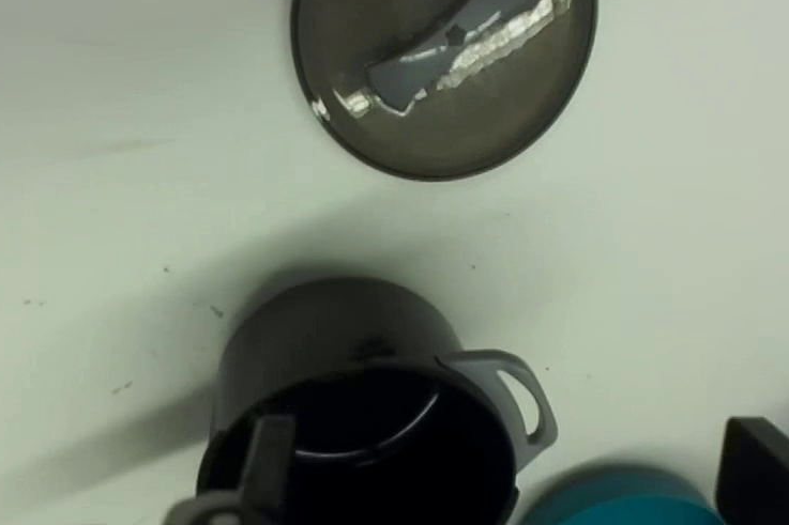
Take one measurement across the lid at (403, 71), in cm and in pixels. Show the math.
Physical size ~ 11.1 cm
Opposite edges: (296, 71), (583, 71)
Apparent size = 583 - 296 = 287 px
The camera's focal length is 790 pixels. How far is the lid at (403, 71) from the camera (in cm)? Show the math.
Distance = focal length * physical size / apparent size = 790 * 11.1 / 287 = 30.6 cm
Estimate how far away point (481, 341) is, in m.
0.361
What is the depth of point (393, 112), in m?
0.304
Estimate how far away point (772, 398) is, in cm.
39.2
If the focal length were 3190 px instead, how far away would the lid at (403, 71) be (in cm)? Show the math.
Distance = focal length * physical size / apparent size = 3190 * 11.1 / 287 = 123.4 cm
